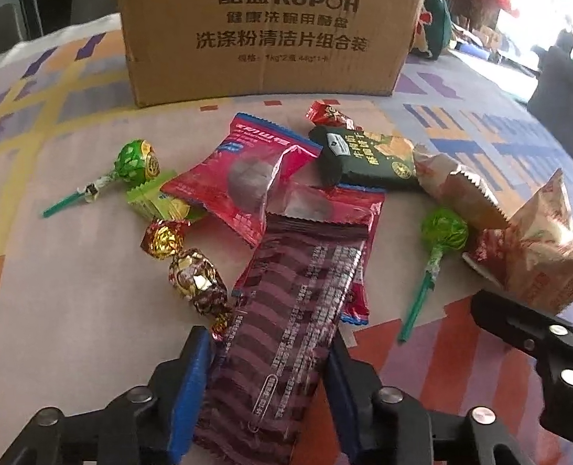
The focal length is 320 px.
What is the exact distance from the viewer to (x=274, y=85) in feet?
0.79

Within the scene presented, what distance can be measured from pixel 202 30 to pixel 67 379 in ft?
0.73

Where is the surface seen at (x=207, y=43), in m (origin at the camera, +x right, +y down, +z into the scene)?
(-0.053, -0.136, 0.196)

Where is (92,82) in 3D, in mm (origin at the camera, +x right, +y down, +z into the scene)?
(-194, -159, 261)

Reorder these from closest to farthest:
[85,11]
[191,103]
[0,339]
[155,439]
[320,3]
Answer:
[155,439]
[0,339]
[320,3]
[191,103]
[85,11]

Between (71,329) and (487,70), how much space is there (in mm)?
2911

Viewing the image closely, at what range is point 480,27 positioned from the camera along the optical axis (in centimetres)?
189.7

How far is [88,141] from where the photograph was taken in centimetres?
19.6

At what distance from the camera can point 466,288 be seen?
0.15m

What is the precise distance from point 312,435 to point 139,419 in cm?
6.9

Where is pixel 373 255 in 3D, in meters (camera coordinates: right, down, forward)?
(0.044, 0.011, 0.159)

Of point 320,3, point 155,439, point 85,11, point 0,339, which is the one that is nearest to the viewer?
point 155,439

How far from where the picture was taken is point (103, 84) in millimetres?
256

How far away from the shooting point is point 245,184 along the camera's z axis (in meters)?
0.15

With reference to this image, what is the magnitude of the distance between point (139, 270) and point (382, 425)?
120 mm

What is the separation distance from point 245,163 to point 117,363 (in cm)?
11.1

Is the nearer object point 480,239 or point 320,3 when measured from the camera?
point 480,239

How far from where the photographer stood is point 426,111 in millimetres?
275

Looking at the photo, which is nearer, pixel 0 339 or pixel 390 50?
pixel 0 339

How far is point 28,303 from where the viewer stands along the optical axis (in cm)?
11.7

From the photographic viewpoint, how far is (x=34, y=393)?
0.302 feet

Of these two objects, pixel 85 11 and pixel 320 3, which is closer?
pixel 320 3

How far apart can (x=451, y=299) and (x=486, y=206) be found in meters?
0.05
